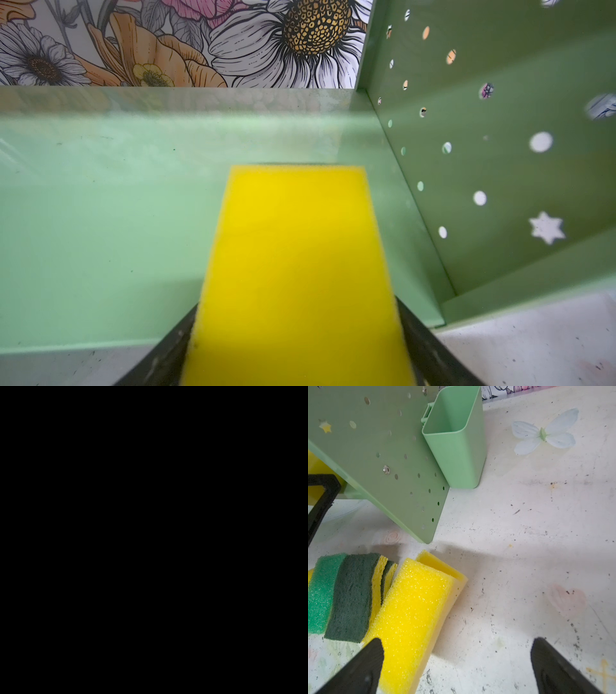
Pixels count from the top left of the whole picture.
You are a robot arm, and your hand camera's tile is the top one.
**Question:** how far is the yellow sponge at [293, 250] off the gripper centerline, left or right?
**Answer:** 0.2 cm left

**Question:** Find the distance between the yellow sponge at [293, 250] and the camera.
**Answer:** roughly 8.3 cm

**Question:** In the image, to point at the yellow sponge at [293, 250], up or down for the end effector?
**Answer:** up

